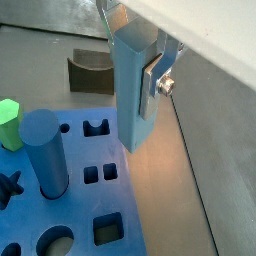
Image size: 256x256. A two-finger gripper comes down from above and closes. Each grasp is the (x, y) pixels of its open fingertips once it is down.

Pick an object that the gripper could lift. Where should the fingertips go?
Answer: [[17, 160], [70, 136]]

